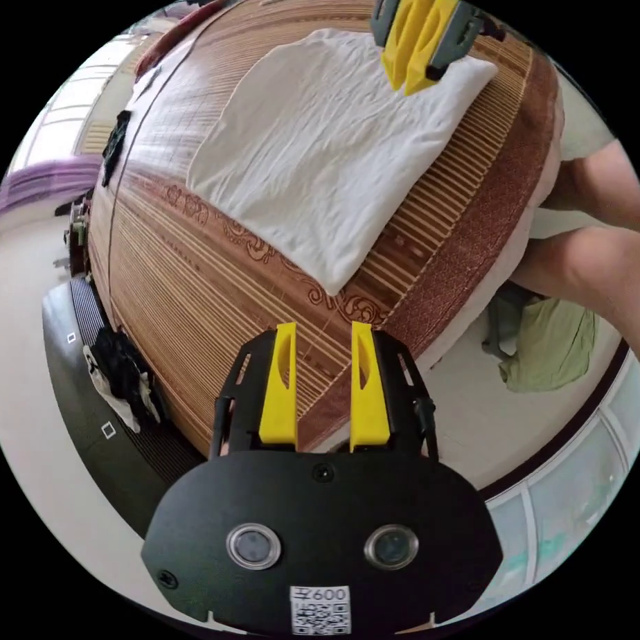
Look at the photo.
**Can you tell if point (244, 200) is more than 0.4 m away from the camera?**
No.

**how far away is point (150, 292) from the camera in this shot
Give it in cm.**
Roughly 49.7 cm.

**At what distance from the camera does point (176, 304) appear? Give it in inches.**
Roughly 17.6 in.

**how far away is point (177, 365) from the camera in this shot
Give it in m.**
Roughly 0.540 m.

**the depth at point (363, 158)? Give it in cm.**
Roughly 19.7 cm.

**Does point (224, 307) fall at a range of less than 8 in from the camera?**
No.

